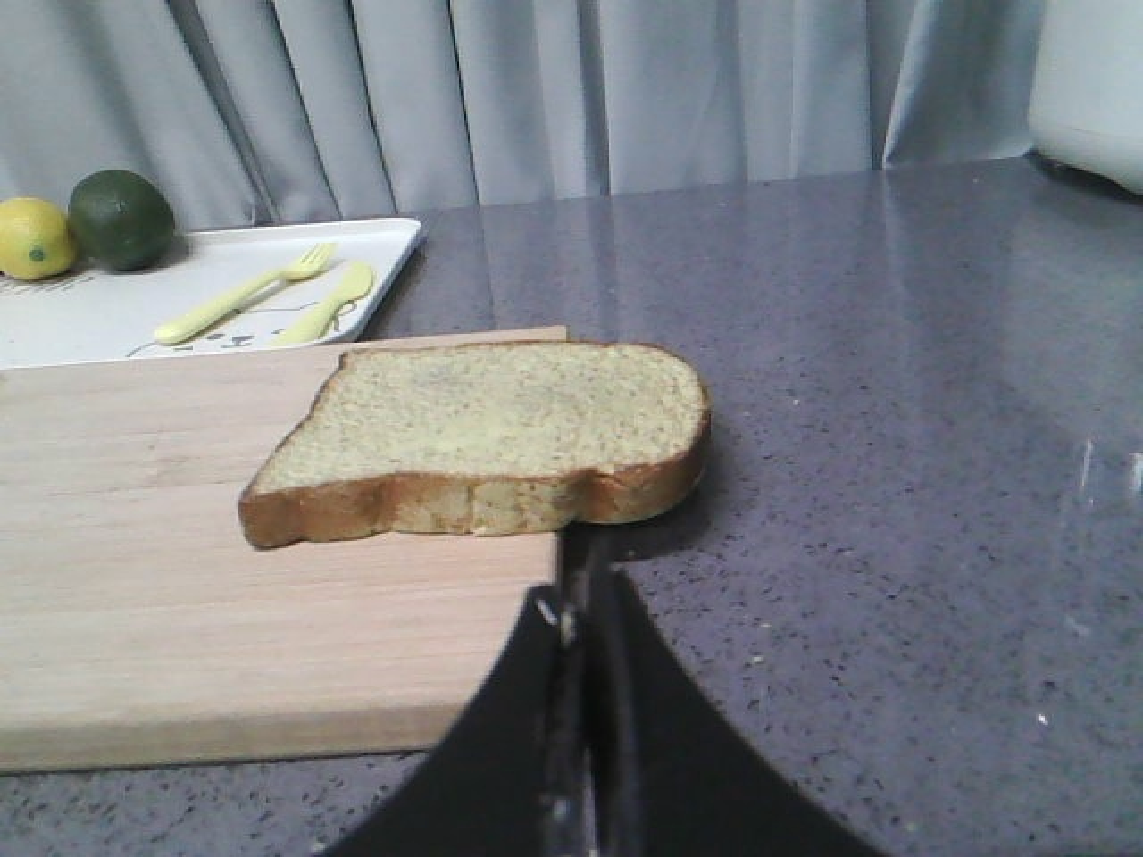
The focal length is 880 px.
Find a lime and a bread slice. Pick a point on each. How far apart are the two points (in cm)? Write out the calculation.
Lime: at (120, 218), depth: about 60.5 cm
Bread slice: at (490, 438), depth: about 28.3 cm
Gap in the image plane: about 31.2 cm
Depth gap = 60.5 - 28.3 = 32.2 cm
Straight-line distance = sqrt(gap in the image plane^2 + depth gap^2) = sqrt(31.2^2 + 32.2^2) = 44.8 cm
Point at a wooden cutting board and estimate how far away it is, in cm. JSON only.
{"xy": [161, 641], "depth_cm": 23.3}
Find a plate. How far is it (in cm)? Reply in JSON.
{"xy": [93, 313], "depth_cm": 55.2}
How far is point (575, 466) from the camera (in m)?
0.262
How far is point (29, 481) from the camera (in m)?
0.321
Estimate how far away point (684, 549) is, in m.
0.276
